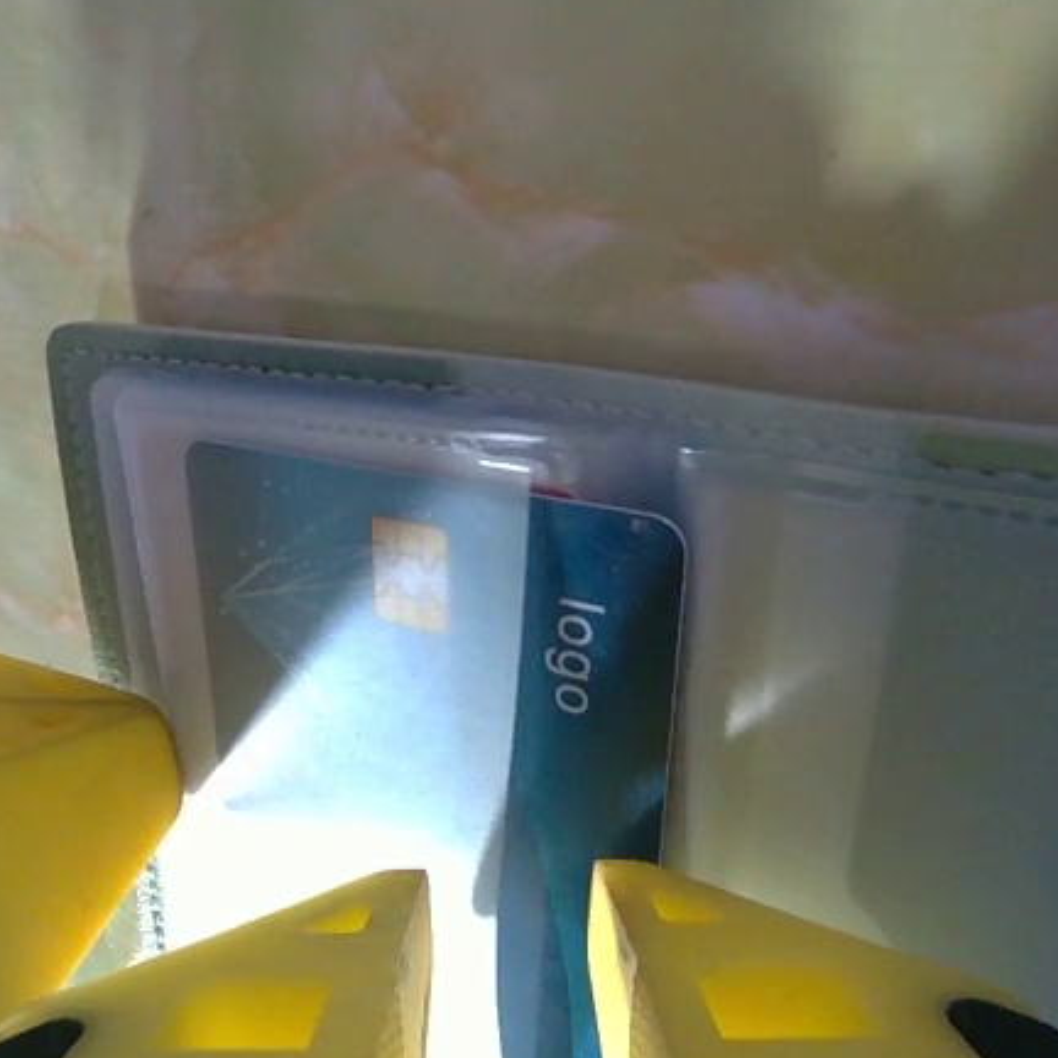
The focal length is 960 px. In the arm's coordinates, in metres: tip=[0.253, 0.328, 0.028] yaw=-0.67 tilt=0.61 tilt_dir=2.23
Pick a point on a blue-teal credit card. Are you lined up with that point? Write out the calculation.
Blue-teal credit card: pixel (603, 657)
Going straight down, the gripper lands at: (548, 877)
Gap right in the image ~ 0.007 m
Gap up in the image ~ 0.026 m
Image right, in the arm's axes = (cos(yaw), sin(yaw)) = (cos(-0.67), sin(-0.67)) = (0.784, -0.621)
Image up, in the arm's axes = (-sin(yaw), cos(yaw)) = (0.621, 0.784)
Move = gap right * image right + gap up * image up = 0.007 * (0.784, -0.621) + 0.026 * (0.621, 0.784) = (0.022, 0.016) m
New position = tip + move = (0.253, 0.328) + (0.022, 0.016) = (0.275, 0.344) m
Length of the move = sqrt(0.022**2 + 0.016**2) = 0.027 m
Lined up (within 0.02 m)? 0.027 >= 0.02, so no
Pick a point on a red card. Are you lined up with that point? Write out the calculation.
Red card: pixel (552, 486)
Going straight down, the gripper lands at: (548, 877)
Gap right in the image ~ 0.002 m
Gap up in the image ~ 0.042 m
Image right, in the arm's axes = (cos(yaw), sin(yaw)) = (cos(-0.67), sin(-0.67)) = (0.784, -0.621)
Image up, in the arm's axes = (-sin(yaw), cos(yaw)) = (0.621, 0.784)
Move = gap right * image right + gap up * image up = 0.002 * (0.784, -0.621) + 0.042 * (0.621, 0.784) = (0.028, 0.032) m
New position = tip + move = (0.253, 0.328) + (0.028, 0.032) = (0.281, 0.360) m
Length of the move = sqrt(0.028**2 + 0.032**2) = 0.043 m
Lined up (within 0.02 m)? 0.043 >= 0.02, so no
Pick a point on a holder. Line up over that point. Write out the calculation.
Holder: pixel (1029, 684)
Going straight down, the gripper lands at: (548, 877)
Gap right in the image ~ 0.040 m
Gap up in the image ~ 0.029 m
Image right, in the arm's axes = (cos(yaw), sin(yaw)) = (cos(-0.67), sin(-0.67)) = (0.784, -0.621)
Image up, in the arm's axes = (-sin(yaw), cos(yaw)) = (0.621, 0.784)
Move = gap right * image right + gap up * image up = 0.040 * (0.784, -0.621) + 0.029 * (0.621, 0.784) = (0.049, -0.002) m
New position = tip + move = (0.253, 0.328) + (0.049, -0.002) = (0.302, 0.326) m
Length of the move = sqrt(0.049**2 + (-0.002)**2) = 0.049 m
Already lined up (within 0.02 m)? 0.049 >= 0.02, so no
